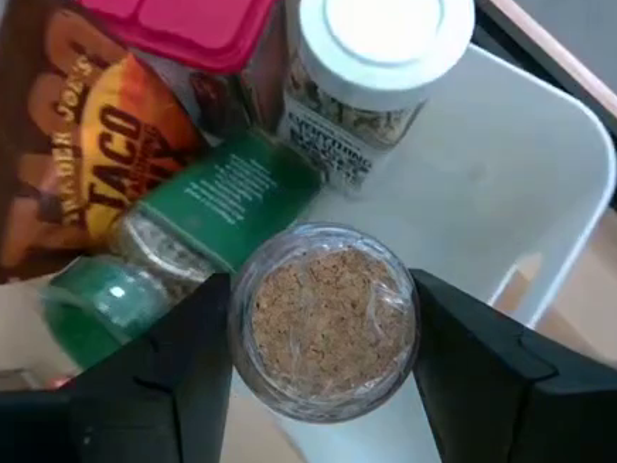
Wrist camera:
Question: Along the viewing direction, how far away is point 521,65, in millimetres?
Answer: Depth: 220 millimetres.

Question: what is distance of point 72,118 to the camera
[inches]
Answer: Around 4.9 inches.

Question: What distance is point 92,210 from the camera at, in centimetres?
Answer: The depth is 13.6 centimetres.

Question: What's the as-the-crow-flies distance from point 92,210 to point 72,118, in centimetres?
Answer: I get 2.8 centimetres.

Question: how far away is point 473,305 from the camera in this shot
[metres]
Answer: I'd say 0.090 metres.

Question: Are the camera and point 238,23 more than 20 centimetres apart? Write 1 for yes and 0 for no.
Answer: 0

